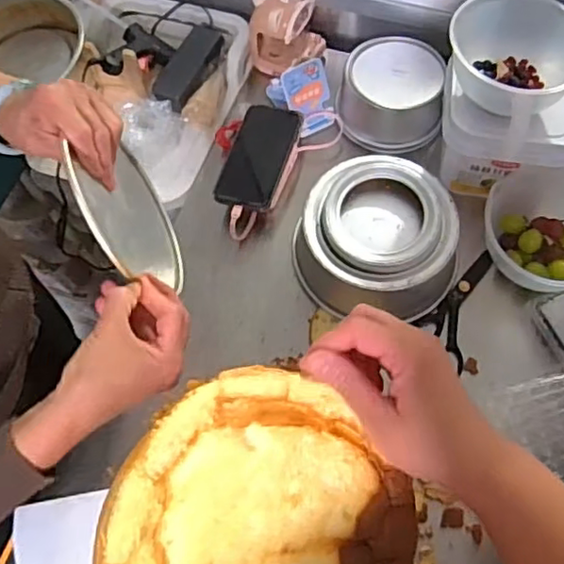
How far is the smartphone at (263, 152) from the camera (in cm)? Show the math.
Edges: (281, 108), (242, 207)
Actual size across the line of sight ≈ 14.2 cm
Size in the image = √((281 - 242)² + (207 - 108)²) = 106 px
Focal length ≈ 610 px
Distance = focal length × actual size / size in the image = 610 × 14.2 / 106 = 81.7 cm
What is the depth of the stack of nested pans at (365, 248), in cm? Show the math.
Edges: (292, 239), (459, 239)
Actual size across the line of sight ≈ 20.3 cm
Size in the image = 459 - 292 = 167 px
Distance = focal length × actual size / size in the image = 610 × 20.3 / 167 = 74.1 cm
